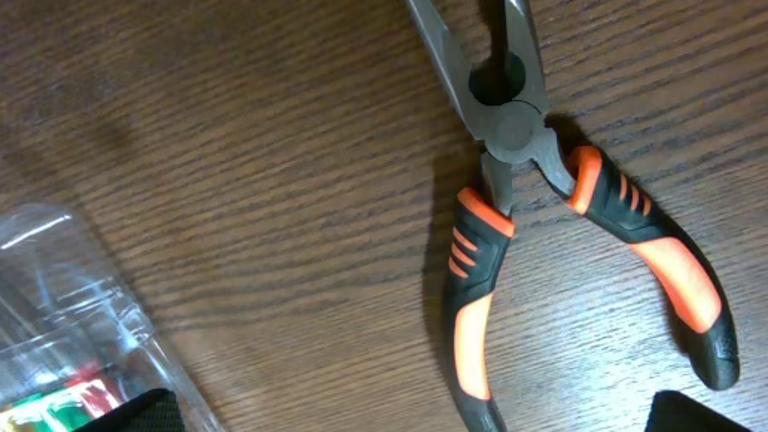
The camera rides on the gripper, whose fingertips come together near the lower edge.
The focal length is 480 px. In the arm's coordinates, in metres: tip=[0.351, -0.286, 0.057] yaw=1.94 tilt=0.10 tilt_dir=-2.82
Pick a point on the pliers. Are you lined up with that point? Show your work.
Pliers: pixel (597, 188)
Going straight down, the gripper lands at: (412, 280)
Error right in the image: about 0.049 m
Error up in the image: about 0.035 m
Image right, in the arm's axes = (cos(yaw), sin(yaw)) = (cos(1.94), sin(1.94)) = (-0.361, 0.933)
Image up, in the arm's axes = (-sin(yaw), cos(yaw)) = (-0.933, -0.361)
Move = error right * image right + error up * image up = 0.049 * (-0.361, 0.933) + 0.035 * (-0.933, -0.361) = (-0.050, 0.033) m
Goal = tip + move = (0.351, -0.286) + (-0.050, 0.033) = (0.301, -0.253) m
Distance to move = sqrt((-0.050)^2 + 0.033^2) = 0.060 m
Lined up (within 0.02 m)? 0.060 >= 0.02, so no
